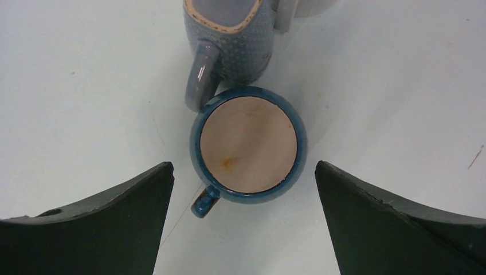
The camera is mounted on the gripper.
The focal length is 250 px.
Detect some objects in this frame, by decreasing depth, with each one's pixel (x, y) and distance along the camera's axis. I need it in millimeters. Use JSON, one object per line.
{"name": "blue ceramic mug", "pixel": [249, 145], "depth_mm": 158}
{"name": "blue ceramic mug", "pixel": [231, 42], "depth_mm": 143}

